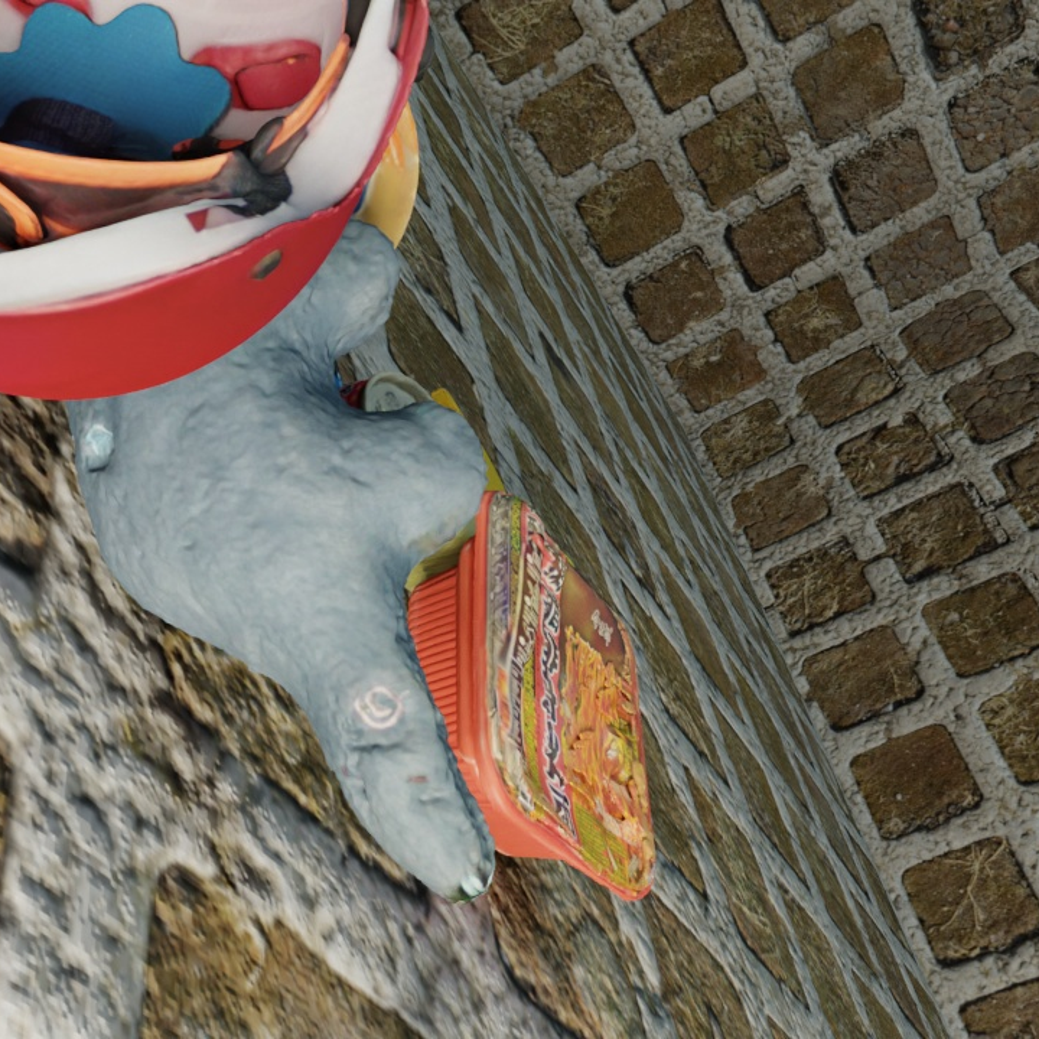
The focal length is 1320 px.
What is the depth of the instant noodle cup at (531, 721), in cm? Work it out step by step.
Endpoints: (486, 491), (639, 899)
Real span ≈ 21.8 cm
Span in the image = √((639 − 486)² + (899 − 491)²) = 436 px
Depth = focal length × real span ÷ span in the image = 1320 × 21.8 ÷ 436 = 66.0 cm
